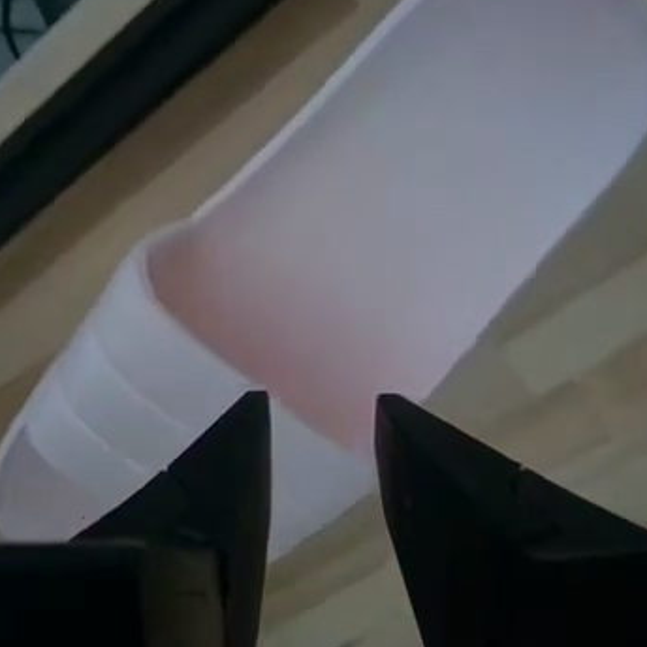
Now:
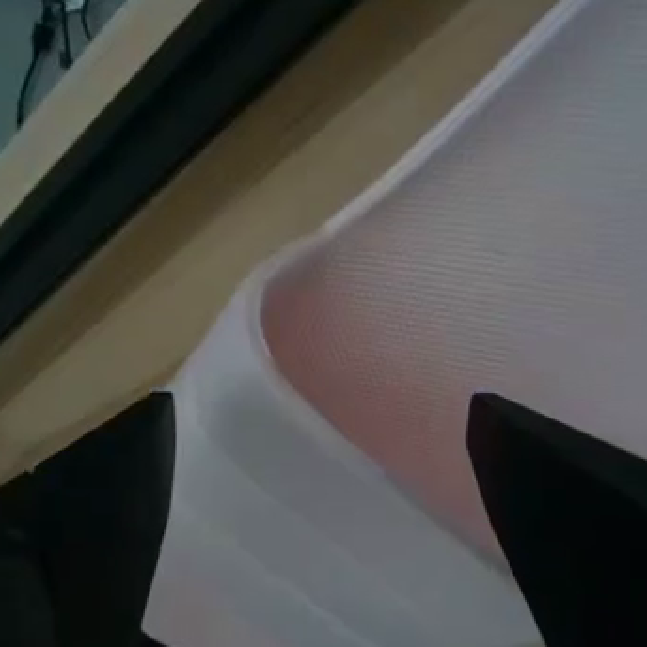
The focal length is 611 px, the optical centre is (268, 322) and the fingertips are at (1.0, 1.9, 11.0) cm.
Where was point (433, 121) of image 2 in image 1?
[272, 135]
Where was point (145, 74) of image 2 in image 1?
[59, 96]
